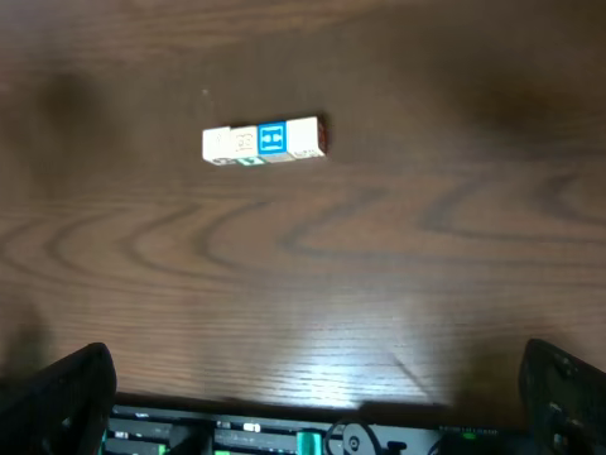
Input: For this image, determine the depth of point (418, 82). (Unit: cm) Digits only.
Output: 38.0
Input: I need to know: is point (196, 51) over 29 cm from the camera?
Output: yes
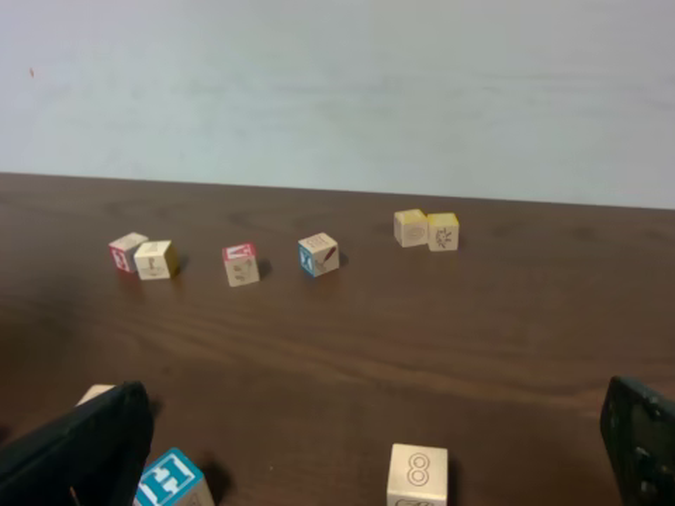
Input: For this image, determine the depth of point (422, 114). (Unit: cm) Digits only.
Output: 54.4
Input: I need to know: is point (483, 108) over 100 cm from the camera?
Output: no
